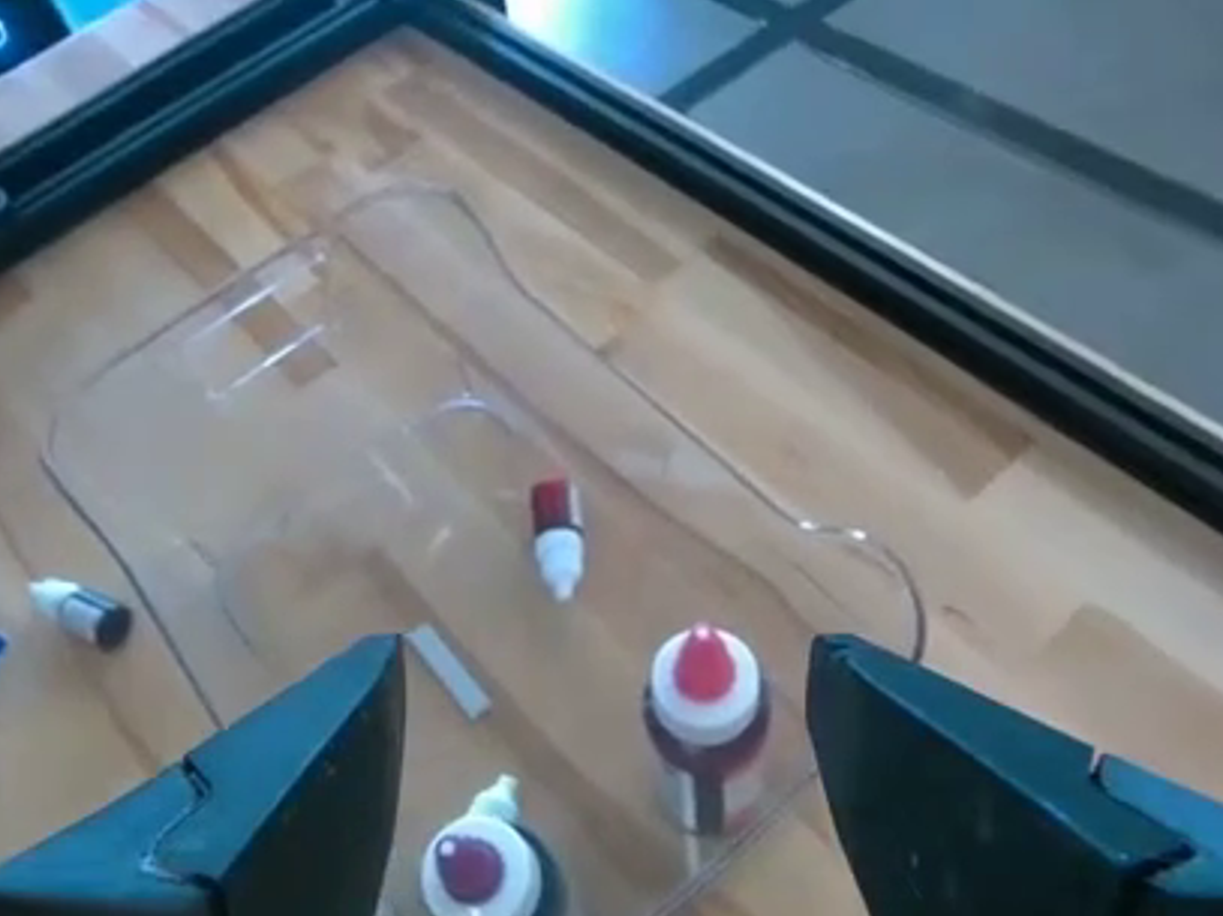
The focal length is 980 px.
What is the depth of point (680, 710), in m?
0.242
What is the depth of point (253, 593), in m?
0.402
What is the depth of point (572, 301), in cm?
45.9
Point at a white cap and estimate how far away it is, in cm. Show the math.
Pixel: (704, 722)
Opposite edges: (650, 686), (761, 686)
Span in the image = 761 - 650 = 111 px
True span ≈ 2.7 cm
Distance = focal length * true span / span in the image = 980 * 2.7 / 111 = 23.8 cm
